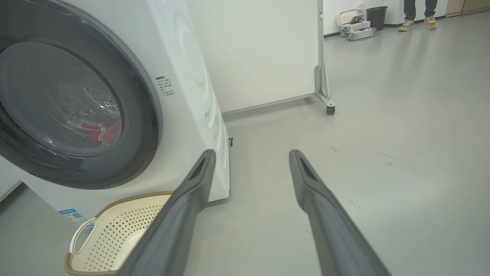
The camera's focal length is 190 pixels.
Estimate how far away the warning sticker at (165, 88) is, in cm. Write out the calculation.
Real size ~ 4.4 cm
Opposite edges: (161, 76), (168, 95)
Size in the image = sqrt((168 - 161)**2 + (95 - 76)**2) = 20 px
Distance = focal length * real size / size in the image = 190 * 4.4 / 20 = 41.8 cm
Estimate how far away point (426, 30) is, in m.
2.225
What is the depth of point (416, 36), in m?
2.081
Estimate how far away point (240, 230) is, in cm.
60.4
